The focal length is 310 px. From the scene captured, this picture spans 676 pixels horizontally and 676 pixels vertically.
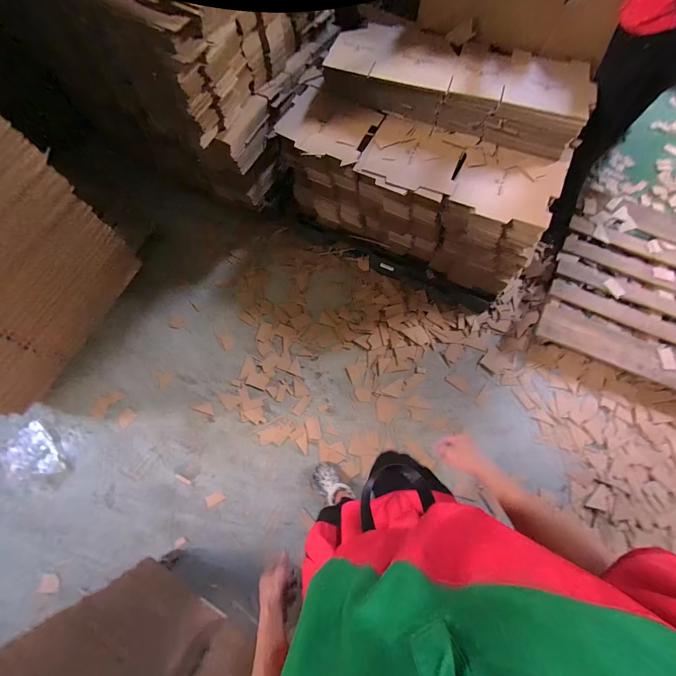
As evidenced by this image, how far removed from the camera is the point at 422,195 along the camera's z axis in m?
1.193

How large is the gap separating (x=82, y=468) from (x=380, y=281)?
1.689 m

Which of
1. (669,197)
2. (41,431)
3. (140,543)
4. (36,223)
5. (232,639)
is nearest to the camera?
(232,639)

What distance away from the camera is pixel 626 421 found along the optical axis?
145.0 cm

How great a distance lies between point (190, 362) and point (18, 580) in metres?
1.107

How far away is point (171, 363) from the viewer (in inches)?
61.17

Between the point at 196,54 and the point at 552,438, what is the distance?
6.848ft

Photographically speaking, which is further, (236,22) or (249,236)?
(249,236)

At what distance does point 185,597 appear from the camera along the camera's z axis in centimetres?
112.9

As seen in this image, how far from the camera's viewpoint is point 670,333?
1623 millimetres

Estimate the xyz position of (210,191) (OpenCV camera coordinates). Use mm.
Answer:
(-676, -773, 1617)

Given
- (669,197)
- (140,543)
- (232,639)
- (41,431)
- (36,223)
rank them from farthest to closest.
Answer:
1. (669,197)
2. (41,431)
3. (140,543)
4. (36,223)
5. (232,639)

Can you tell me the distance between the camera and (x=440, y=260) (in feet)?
4.881

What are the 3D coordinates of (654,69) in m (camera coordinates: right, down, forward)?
(1.097, -0.932, 1.061)

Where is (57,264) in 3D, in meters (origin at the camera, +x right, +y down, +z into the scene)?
(-1.141, -0.298, 1.242)

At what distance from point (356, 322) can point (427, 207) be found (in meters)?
0.641

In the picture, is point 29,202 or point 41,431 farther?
point 41,431

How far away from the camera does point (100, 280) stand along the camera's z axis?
143.4 cm

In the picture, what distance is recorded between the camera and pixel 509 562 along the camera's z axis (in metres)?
0.250

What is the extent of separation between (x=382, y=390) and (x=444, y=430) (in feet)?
1.135

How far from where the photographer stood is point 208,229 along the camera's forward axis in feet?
5.505

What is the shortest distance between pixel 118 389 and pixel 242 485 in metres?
0.788

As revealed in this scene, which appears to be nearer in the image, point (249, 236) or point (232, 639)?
point (232, 639)
